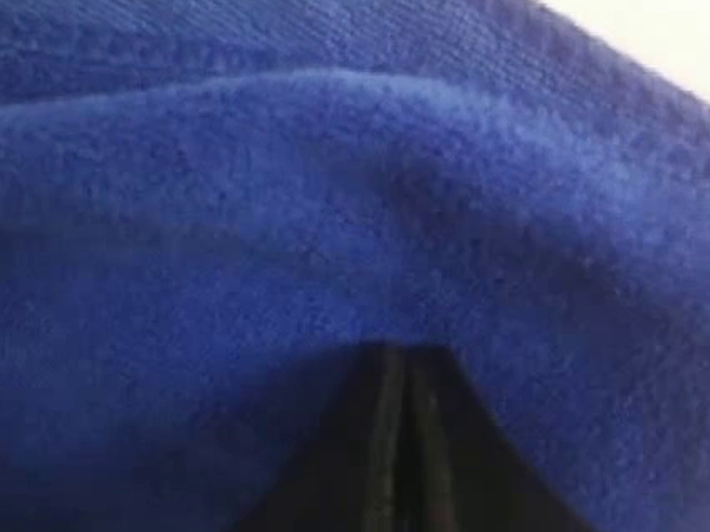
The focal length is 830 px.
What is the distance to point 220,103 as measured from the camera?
113 millimetres

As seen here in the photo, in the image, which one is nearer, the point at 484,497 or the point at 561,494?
the point at 484,497

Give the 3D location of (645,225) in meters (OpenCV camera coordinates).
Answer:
(0.039, -0.005, 0.110)

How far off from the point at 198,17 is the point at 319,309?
4.4 cm

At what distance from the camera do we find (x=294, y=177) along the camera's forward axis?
0.112m

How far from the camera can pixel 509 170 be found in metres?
0.109

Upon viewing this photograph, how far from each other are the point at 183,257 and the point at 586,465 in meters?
0.063

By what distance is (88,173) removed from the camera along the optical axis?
0.114 m

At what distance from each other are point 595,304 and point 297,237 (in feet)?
0.137

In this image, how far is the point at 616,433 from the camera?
11.5cm

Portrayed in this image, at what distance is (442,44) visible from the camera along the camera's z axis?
11.1 centimetres

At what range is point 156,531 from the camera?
4.86 inches

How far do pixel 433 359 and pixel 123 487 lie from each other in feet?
0.158

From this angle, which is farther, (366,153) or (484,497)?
(366,153)

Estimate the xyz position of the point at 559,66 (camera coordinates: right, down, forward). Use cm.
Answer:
(2.8, -2.7, 11.1)

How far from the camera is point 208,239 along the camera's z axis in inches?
4.52

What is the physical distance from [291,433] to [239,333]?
1.6 cm

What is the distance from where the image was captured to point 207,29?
0.374 ft

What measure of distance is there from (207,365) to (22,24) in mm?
54

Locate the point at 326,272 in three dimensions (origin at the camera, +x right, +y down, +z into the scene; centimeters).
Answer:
(-0.4, 0.1, 11.5)
